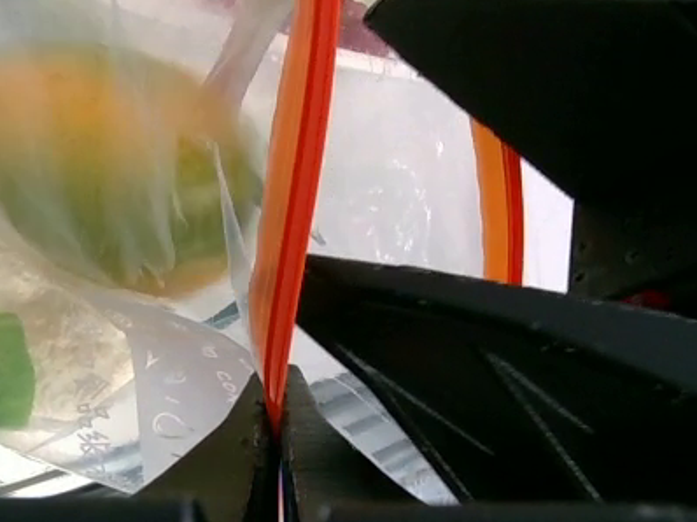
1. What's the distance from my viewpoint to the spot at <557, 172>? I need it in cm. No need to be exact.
19 cm
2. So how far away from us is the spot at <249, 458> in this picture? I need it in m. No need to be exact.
0.09 m
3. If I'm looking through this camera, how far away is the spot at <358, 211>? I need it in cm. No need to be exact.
50 cm
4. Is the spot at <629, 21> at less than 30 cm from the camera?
Yes
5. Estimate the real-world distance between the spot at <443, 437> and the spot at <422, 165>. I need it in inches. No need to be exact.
18 in
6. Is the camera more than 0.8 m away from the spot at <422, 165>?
No
